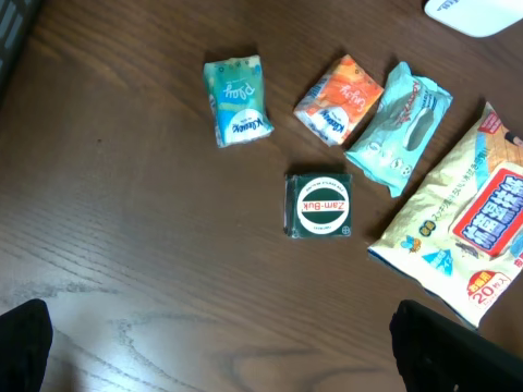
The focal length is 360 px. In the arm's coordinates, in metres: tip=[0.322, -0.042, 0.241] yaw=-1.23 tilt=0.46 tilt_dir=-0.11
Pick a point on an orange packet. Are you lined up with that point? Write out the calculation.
Orange packet: at (332, 108)
Spot straight below the gripper: (161, 220)
Gap right in the image ≈ 0.156 m
Gap up in the image ≈ 0.107 m
Image right, in the arm's axes = (cos(yaw), sin(yaw)) = (cos(-1.23), sin(-1.23)) = (0.334, -0.942)
Image up, in the arm's axes = (-sin(yaw), cos(yaw)) = (0.942, 0.334)
Move = gap right * image right + gap up * image up = 0.156 * (0.334, -0.942) + 0.107 * (0.942, 0.334) = (0.153, -0.111) m
Target = tip + move = (0.322, -0.042) + (0.153, -0.111) = (0.475, -0.153) m
Distance to move = sqrt(0.153^2 + (-0.111)^2) = 0.189 m
Lined up (within 0.02 m)? 0.189 >= 0.02, so no
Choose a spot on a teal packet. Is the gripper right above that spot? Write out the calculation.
Teal packet: at (386, 151)
Spot straight below the gripper: (161, 220)
Gap right in the image ≈ 0.212 m
Gap up in the image ≈ 0.068 m
Image right, in the arm's axes = (cos(yaw), sin(yaw)) = (cos(-1.23), sin(-1.23)) = (0.334, -0.942)
Image up, in the arm's axes = (-sin(yaw), cos(yaw)) = (0.942, 0.334)
Move = gap right * image right + gap up * image up = 0.212 * (0.334, -0.942) + 0.068 * (0.942, 0.334) = (0.135, -0.177) m
Target = tip + move = (0.322, -0.042) + (0.135, -0.177) = (0.457, -0.219) m
Distance to move = sqrt(0.135^2 + (-0.177)^2) = 0.223 m
Lined up (within 0.02 m)? 0.223 >= 0.02, so no
